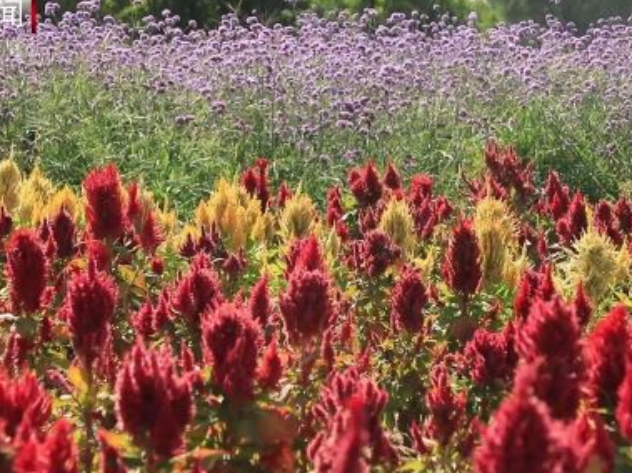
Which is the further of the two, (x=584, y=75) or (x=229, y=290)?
(x=584, y=75)

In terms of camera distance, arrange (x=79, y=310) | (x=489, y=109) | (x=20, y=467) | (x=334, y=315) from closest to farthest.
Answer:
(x=20, y=467), (x=79, y=310), (x=334, y=315), (x=489, y=109)

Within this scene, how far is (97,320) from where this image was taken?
3341 mm

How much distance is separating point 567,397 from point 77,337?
1.23 meters

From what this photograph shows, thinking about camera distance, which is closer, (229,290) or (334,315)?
(334,315)

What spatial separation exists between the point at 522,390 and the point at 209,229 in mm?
4055

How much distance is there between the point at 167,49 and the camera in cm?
1296

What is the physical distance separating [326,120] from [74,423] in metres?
7.08

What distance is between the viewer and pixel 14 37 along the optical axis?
1350 cm

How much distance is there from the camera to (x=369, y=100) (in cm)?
1149

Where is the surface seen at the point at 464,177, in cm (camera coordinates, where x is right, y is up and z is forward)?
(111, 44, 1042)

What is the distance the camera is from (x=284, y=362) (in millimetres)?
3480

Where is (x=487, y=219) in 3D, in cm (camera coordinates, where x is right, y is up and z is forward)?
(72, 7, 587)

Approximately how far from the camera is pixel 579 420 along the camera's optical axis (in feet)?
8.10

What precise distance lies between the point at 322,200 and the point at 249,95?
1861 millimetres

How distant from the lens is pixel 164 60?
1284 cm

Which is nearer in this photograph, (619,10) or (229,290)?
(229,290)

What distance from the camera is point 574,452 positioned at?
2236mm

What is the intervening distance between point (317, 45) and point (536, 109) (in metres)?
2.24

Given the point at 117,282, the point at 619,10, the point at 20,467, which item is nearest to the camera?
the point at 20,467

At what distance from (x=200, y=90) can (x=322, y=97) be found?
1.02m

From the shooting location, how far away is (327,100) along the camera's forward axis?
38.6 ft

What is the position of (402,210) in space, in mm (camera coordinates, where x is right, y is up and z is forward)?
(373, 111, 6020)
